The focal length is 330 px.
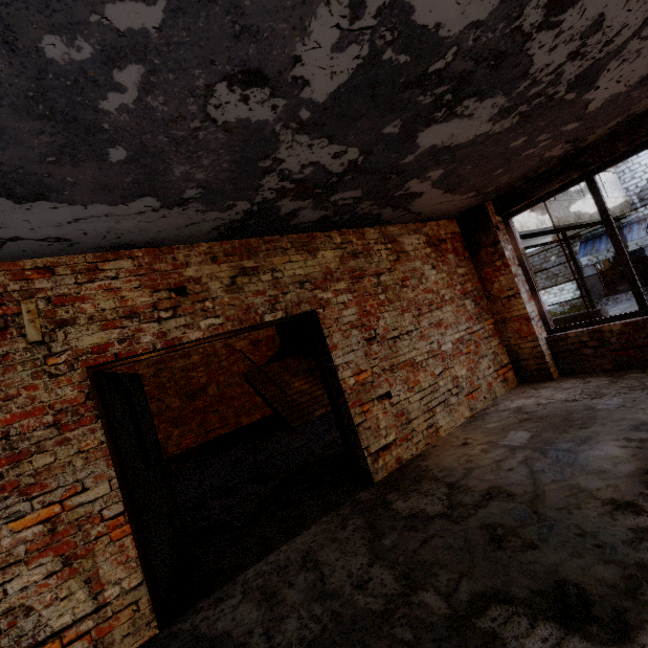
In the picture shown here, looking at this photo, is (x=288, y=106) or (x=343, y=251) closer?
(x=288, y=106)

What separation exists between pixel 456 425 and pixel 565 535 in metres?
2.71

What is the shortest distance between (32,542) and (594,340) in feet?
22.7

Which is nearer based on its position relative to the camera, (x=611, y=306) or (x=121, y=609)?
(x=121, y=609)

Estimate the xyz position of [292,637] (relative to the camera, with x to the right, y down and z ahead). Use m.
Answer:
(-0.21, 2.03, 2.19)

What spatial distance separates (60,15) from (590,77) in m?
3.89

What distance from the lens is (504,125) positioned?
3.27m

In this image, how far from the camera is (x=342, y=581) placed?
2542 mm

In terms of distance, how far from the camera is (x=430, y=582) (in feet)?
7.40

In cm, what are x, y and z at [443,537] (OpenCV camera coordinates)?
(94, 168, 266)

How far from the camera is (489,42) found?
212 centimetres

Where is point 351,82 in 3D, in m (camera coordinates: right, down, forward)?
(0.17, -1.49, 2.06)

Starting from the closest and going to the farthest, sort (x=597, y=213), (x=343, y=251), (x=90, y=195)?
(x=90, y=195) < (x=343, y=251) < (x=597, y=213)

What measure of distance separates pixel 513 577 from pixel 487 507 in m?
0.80

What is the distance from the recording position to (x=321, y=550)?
3.03 metres

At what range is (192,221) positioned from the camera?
308 cm

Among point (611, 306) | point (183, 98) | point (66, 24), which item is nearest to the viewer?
point (66, 24)

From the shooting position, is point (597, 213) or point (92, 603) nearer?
point (92, 603)

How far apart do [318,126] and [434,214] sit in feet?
12.0

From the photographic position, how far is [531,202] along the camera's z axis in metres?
5.48

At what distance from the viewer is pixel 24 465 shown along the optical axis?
2.49 metres

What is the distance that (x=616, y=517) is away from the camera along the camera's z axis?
89.8 inches

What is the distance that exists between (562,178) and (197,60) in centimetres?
542
